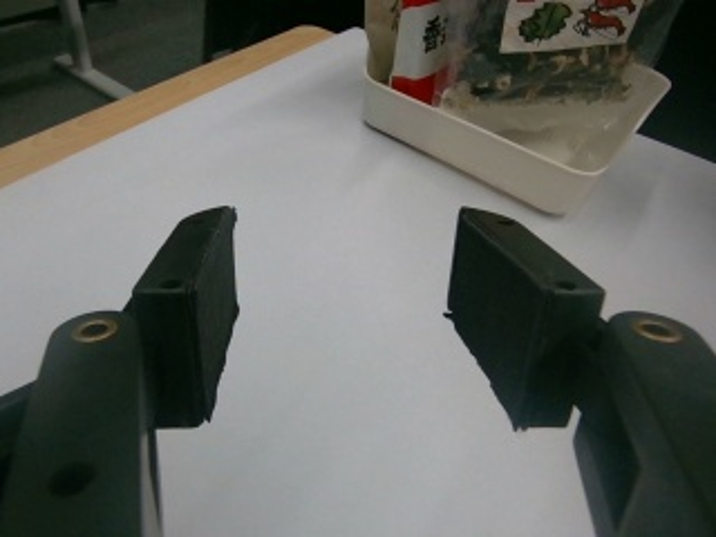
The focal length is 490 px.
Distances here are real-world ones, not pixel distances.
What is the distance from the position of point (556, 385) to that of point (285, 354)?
21.5 cm

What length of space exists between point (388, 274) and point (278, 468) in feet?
0.517

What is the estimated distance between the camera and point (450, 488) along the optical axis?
0.823 feet

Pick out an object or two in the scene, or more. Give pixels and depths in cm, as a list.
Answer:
- tray (511,162): 41.0 cm
- bag (522,43): 41.2 cm

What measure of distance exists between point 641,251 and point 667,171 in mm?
159

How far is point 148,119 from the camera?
0.444m

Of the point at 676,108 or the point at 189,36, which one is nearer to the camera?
the point at 676,108

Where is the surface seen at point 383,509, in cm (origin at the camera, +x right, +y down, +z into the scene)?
(1.2, 11.7, 23.7)

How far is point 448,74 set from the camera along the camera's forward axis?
43.7cm

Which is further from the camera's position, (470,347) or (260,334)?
(260,334)

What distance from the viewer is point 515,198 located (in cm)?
44.1

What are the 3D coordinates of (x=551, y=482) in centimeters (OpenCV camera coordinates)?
(10.1, 11.3, 26.4)

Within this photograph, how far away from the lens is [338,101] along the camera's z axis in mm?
511

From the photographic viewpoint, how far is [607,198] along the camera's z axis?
18.51 inches

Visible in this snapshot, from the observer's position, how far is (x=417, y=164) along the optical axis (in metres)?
0.452

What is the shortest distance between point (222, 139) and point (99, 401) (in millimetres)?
402

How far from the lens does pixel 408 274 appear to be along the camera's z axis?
352 mm

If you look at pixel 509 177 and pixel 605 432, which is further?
pixel 509 177
